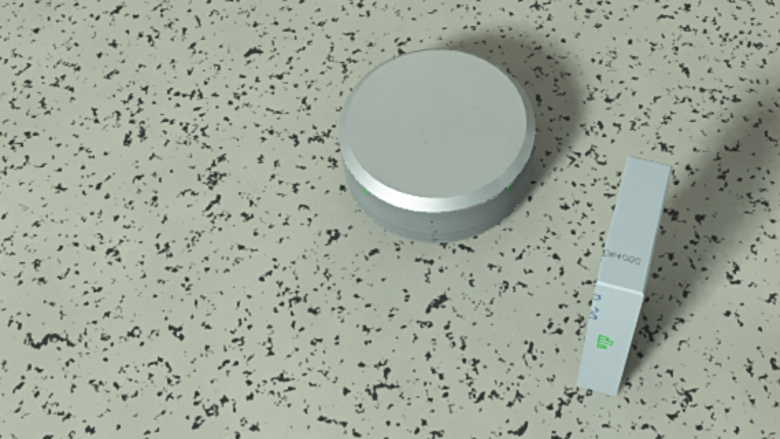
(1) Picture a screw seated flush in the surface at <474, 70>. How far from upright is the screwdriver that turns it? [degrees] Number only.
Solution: 0
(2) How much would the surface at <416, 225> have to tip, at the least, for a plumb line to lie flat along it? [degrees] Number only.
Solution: 0
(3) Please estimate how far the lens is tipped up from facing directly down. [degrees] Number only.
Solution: 30
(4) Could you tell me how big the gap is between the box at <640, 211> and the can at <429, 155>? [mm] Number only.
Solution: 47
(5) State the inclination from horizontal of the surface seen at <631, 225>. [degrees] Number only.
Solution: 0
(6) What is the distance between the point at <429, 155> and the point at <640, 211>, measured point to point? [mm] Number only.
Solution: 113
